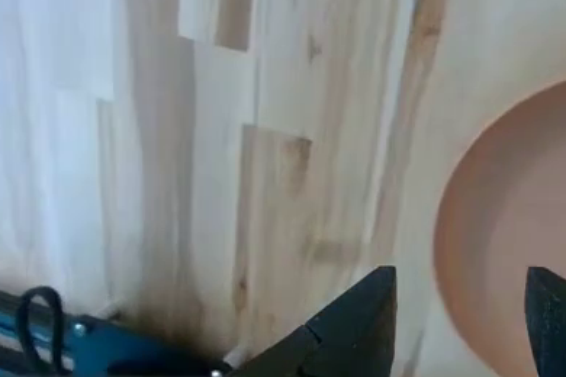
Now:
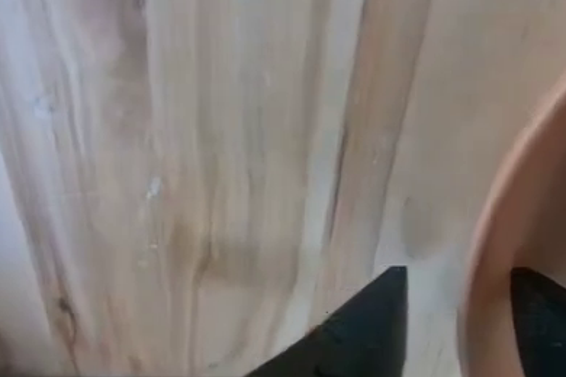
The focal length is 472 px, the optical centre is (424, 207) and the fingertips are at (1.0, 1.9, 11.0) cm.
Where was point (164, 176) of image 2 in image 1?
[306, 213]
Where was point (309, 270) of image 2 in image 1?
[364, 253]
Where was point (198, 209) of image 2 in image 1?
[318, 227]
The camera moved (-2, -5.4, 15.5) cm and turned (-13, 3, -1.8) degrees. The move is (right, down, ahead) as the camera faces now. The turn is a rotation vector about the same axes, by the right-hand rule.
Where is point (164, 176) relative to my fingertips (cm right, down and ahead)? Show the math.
Same point in image 1: (306, 213)
Lens distortion: small
With the camera's turn undone = (306, 213) rotated by (13, -3, 1.8) degrees = (278, 99)
Parallax in x = 278 − 164 = 114 px
Pixels from centre = 278 − 424 = -146 px
Depth = (focal length × move right − pixels from centre × move ahead) / parallax = (472 × (-2) − (-146) × 15.5) / 114 = (-944 − (-2263)) / 114 = 1319 / 114 = 11.6 cm
Right of the camera = (x − centre x) × depth / focal length = (164 − 424) × 11.6 / 472 = -6.4 cm
Down from the camera = (y − centre y) × depth / focal length = (176 − 207) × 11.6 / 472 = -0.8 cm
Offset = (right, down, depth) − fingertips = (-6.4, -0.8, 11.6) − (1.0, 1.9, 11.0) = (-7.4, -2.7, 0.6) cm
Between the fingers? no
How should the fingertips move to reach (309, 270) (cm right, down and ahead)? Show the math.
Same point in image 1: (364, 253)
Lens distortion: small
With the camera's turn undone = (364, 253) rotated by (13, -3, 1.8) degrees = (339, 143)
Parallax in y = 143 − 270 = -127 px
Pixels from centre = 143 − 207 = -64 px
Depth = (focal length × move down − pixels from centre × move ahead) / parallax = (472 × (-5.4) − (-64) × 15.5) / (-127) = (-2548.8 − (-992)) / (-127) = -1556.8 / (-127) = 12.3 cm
Right of the camera = (x − centre x) × depth / focal length = (309 − 424) × 12.3 / 472 = -3.0 cm
Down from the camera = (y − centre y) × depth / focal length = (270 − 207) × 12.3 / 472 = 1.6 cm
Offset = (right, down, depth) − fingertips = (-3.0, 1.6, 12.3) − (1.0, 1.9, 11.0) = (-4.0, -0.3, 1.3) cm
Between the fingers? maybe
